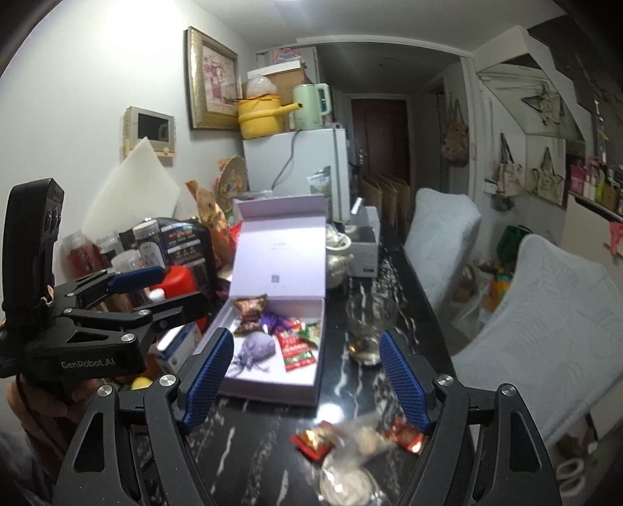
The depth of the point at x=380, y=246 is 852 mm.
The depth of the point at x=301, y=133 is 1012 mm.
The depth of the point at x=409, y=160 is 3379 mm.
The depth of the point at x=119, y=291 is 164 mm.
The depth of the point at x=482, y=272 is 1646 mm.
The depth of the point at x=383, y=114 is 3136 mm.
